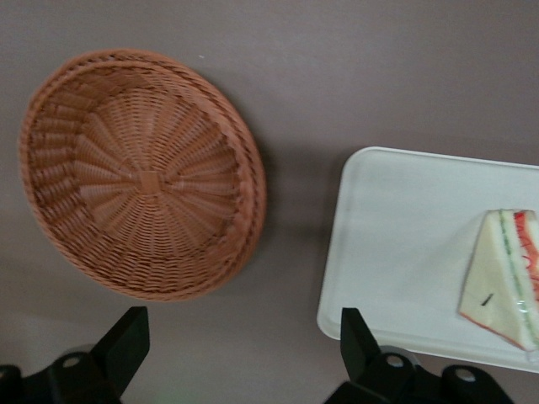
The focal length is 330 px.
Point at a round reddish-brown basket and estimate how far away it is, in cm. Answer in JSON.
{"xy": [141, 164], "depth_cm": 40.0}
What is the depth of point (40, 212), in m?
0.395
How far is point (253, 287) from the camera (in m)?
0.453
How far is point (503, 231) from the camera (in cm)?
36.4
